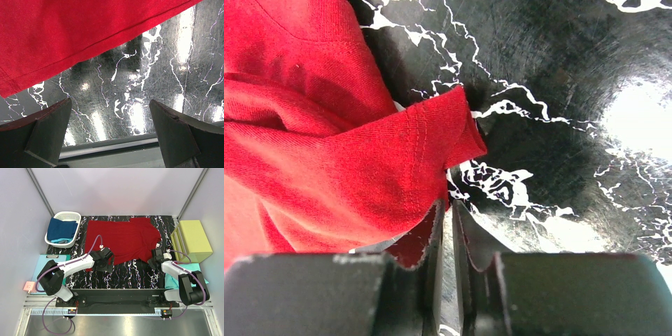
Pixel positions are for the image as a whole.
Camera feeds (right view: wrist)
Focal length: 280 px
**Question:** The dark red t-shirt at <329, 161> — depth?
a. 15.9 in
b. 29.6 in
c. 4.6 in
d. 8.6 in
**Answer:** c

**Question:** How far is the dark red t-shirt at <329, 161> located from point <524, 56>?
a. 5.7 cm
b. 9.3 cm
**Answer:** b

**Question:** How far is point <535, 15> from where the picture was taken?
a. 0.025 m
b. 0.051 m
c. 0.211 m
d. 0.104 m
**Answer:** d

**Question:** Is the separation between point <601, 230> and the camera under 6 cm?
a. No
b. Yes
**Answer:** a

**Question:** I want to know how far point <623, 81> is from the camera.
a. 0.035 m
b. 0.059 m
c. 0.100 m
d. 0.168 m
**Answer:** c

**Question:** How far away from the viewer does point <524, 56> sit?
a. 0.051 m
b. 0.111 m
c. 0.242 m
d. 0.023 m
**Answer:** b

